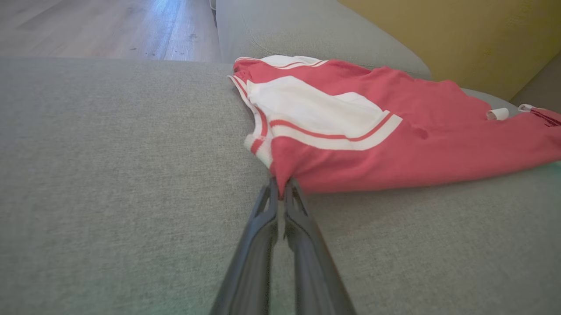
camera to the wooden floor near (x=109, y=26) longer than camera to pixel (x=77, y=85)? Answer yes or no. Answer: yes
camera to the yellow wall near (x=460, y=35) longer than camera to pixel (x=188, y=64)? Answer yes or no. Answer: yes
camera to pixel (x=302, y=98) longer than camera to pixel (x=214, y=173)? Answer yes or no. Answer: yes
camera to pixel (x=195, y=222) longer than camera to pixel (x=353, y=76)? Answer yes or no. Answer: no
